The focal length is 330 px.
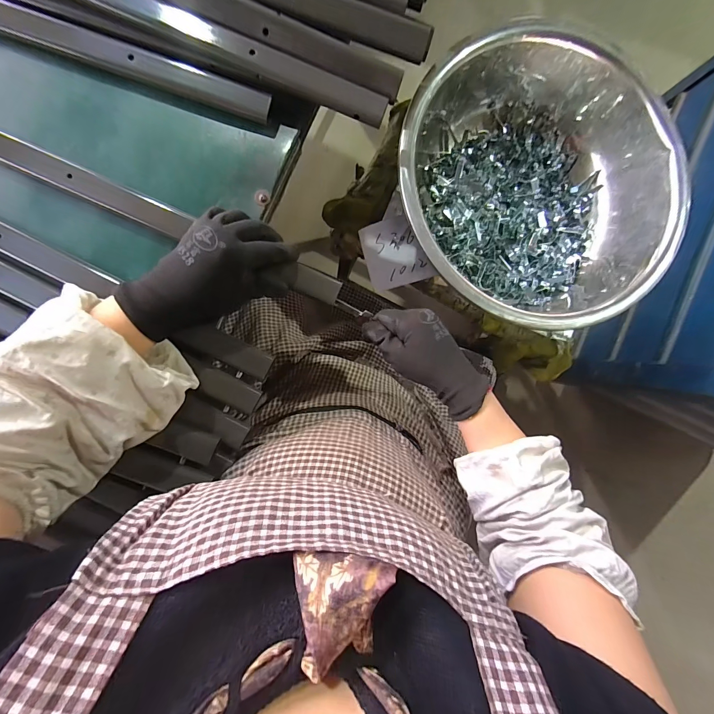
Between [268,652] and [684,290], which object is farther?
[684,290]

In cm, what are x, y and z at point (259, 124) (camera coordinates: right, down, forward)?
(-10.3, -24.5, 34.5)

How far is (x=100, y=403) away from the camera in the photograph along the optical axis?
25.4 cm

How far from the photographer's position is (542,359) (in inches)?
22.31

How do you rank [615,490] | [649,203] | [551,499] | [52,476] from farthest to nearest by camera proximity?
[615,490]
[649,203]
[551,499]
[52,476]

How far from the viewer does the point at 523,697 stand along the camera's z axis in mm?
153

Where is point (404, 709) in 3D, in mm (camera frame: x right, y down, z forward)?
(21, 158, 147)

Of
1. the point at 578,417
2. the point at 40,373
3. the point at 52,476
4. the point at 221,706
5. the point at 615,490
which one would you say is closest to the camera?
the point at 221,706

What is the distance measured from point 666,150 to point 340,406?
545mm

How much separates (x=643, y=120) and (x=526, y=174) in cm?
14.6

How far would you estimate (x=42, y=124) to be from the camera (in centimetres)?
32.6

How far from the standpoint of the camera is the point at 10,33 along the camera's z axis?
319 millimetres

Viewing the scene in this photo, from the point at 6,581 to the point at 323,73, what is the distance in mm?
463

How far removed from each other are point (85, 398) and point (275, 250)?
0.194m

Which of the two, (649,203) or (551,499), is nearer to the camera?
(551,499)

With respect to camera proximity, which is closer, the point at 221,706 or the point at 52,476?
the point at 221,706

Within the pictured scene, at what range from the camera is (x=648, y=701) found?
7.21 inches

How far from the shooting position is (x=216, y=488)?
21.9cm

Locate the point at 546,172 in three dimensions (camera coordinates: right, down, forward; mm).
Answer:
(290, -283, 500)

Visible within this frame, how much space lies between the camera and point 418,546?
19.6 centimetres

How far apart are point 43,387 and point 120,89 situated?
30.9cm

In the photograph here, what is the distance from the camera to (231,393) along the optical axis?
13.08 inches

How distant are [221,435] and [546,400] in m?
1.180
